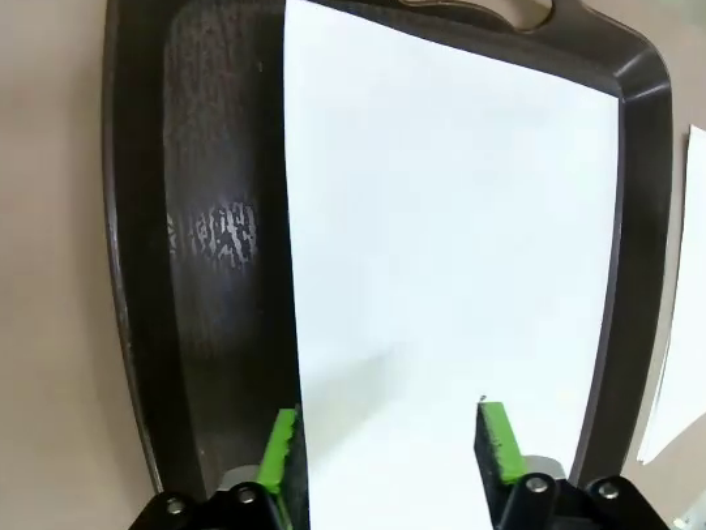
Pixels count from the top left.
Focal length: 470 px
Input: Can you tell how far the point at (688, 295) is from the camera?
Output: approximately 332 millimeters
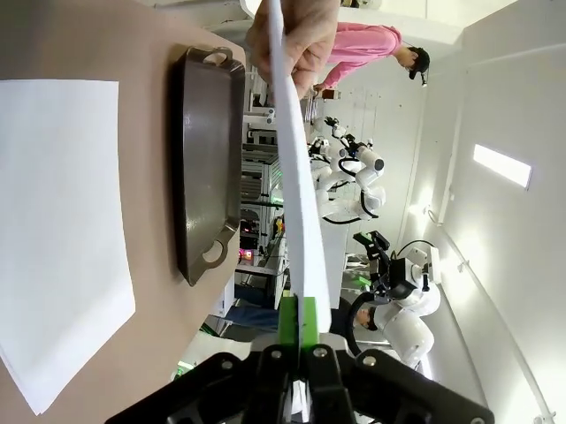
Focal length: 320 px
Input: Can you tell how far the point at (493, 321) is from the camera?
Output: approximately 2104 millimeters
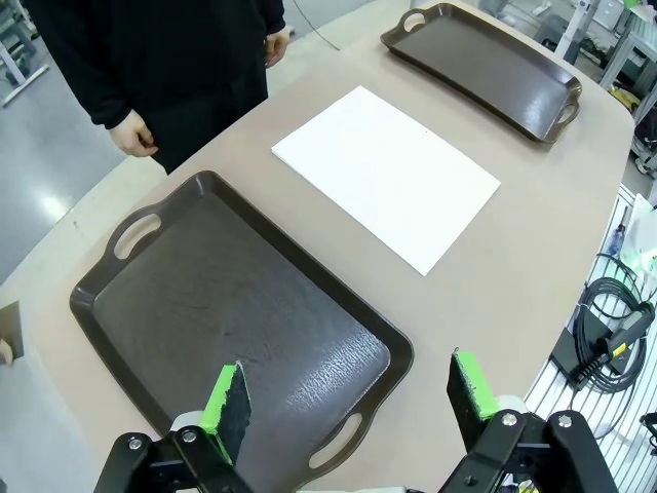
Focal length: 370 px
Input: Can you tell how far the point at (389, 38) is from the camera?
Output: approximately 643 millimeters
